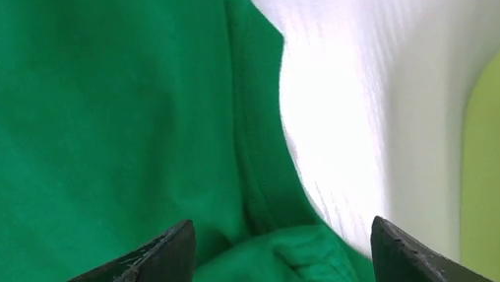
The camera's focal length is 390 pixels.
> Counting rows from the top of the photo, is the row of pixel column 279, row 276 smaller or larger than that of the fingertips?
Larger.
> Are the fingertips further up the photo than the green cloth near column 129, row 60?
No.
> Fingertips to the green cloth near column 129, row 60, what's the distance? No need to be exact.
0.10 m.
